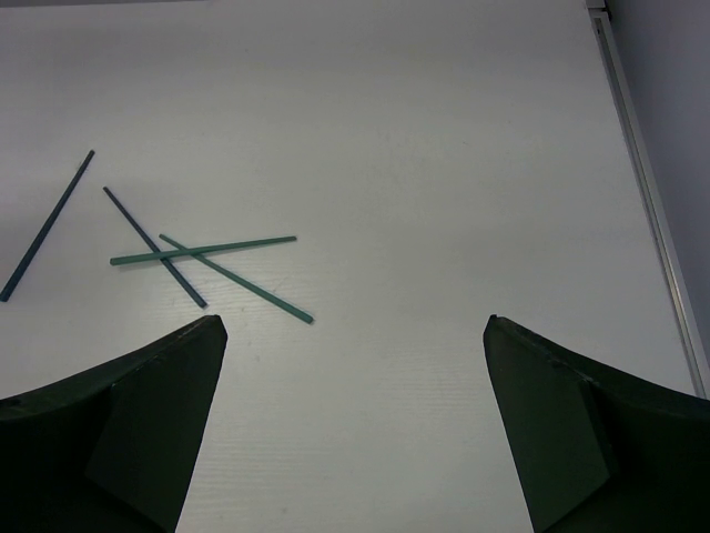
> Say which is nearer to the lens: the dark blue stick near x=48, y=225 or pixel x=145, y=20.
dark blue stick near x=48, y=225
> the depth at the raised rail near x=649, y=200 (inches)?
18.6
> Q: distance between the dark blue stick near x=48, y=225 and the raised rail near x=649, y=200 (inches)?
25.6
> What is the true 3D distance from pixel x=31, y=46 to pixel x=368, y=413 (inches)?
24.4
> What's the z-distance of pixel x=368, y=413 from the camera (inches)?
15.4
